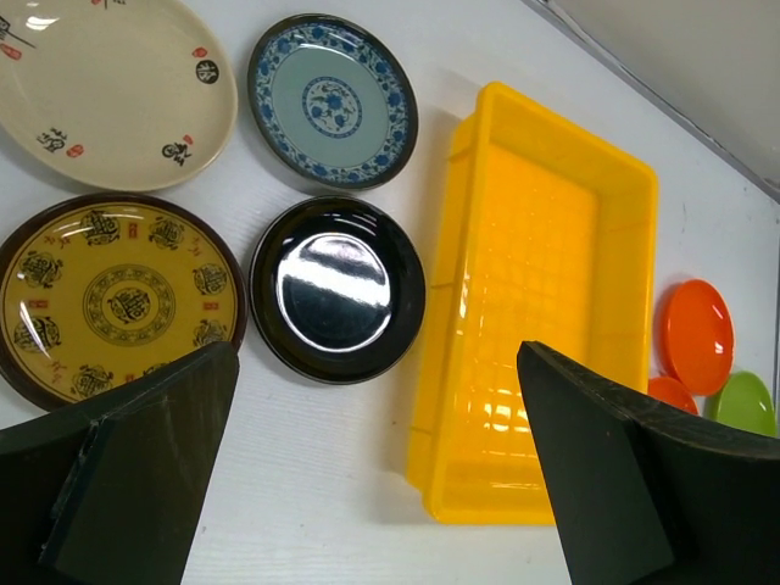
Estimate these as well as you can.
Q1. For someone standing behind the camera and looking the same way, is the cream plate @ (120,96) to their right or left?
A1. Left

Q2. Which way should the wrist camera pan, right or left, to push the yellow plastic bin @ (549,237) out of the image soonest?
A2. Left

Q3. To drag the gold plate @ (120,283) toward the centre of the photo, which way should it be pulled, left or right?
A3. Right

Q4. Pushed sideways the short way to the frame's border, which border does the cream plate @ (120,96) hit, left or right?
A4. Left

